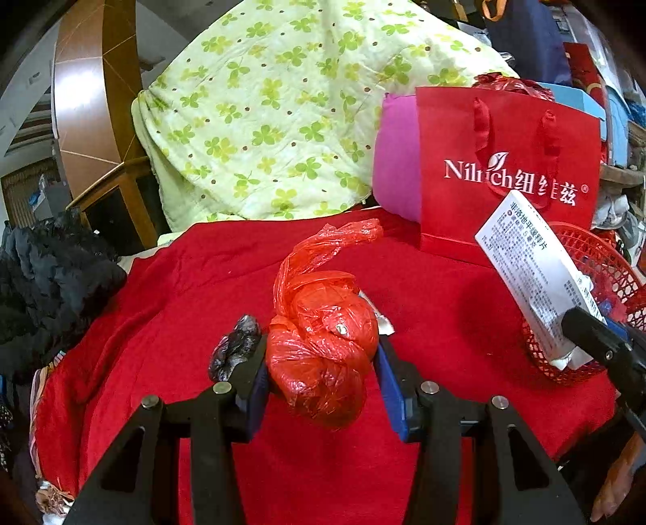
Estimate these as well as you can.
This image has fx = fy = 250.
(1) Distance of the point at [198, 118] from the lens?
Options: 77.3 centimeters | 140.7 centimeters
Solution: 77.3 centimeters
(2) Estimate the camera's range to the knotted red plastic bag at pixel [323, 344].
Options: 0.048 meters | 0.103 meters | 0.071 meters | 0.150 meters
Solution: 0.103 meters
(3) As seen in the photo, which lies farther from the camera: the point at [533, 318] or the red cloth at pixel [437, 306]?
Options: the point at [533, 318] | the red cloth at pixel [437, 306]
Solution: the red cloth at pixel [437, 306]
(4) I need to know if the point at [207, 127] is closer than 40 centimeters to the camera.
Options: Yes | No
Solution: No
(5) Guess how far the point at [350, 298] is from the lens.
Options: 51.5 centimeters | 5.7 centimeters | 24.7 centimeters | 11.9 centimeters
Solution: 11.9 centimeters
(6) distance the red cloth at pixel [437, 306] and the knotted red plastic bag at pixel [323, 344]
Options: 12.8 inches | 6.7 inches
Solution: 12.8 inches
